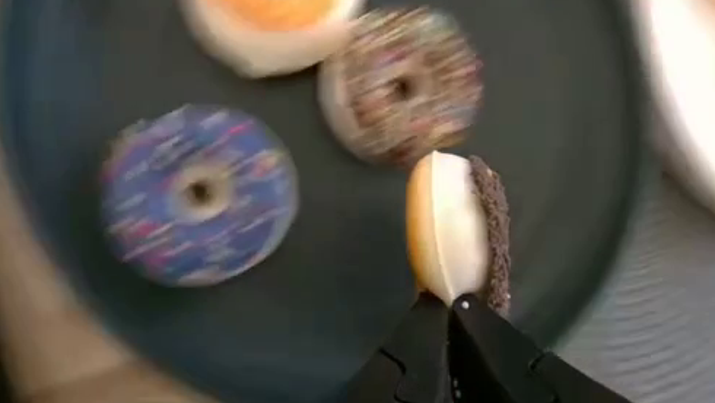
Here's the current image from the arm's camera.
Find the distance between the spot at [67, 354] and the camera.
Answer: 138 millimetres
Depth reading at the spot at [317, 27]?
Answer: 140 millimetres
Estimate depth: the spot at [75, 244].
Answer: 133 millimetres
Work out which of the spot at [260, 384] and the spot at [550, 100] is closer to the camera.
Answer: The spot at [260, 384]
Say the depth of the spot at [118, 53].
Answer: 141 millimetres
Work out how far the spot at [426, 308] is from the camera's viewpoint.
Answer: 90 millimetres
